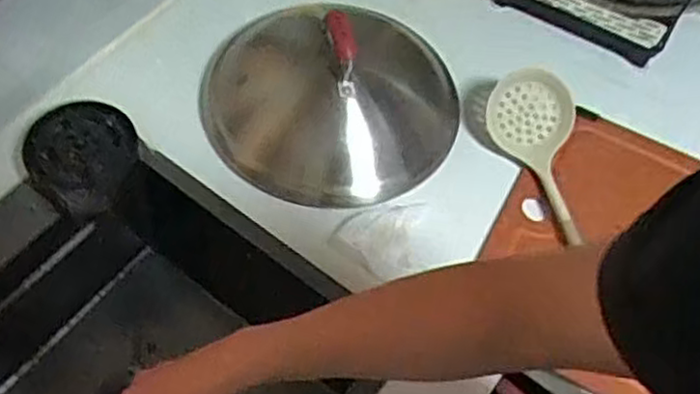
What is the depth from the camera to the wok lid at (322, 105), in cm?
82.6
